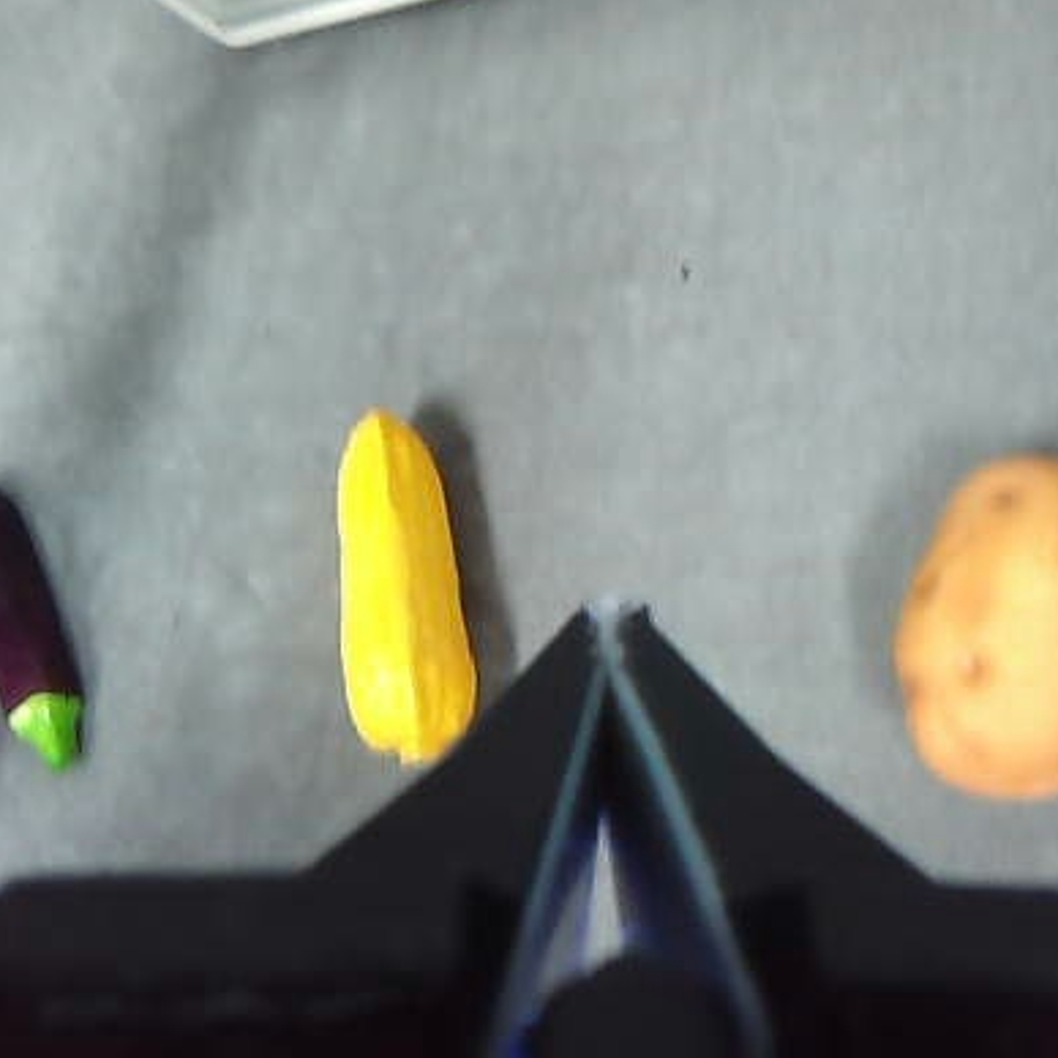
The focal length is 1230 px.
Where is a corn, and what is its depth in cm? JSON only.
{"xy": [407, 642], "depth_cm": 43.1}
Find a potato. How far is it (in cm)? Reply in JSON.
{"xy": [1029, 614], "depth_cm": 31.5}
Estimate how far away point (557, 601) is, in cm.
45.1
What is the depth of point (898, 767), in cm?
37.4
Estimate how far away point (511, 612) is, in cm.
45.9
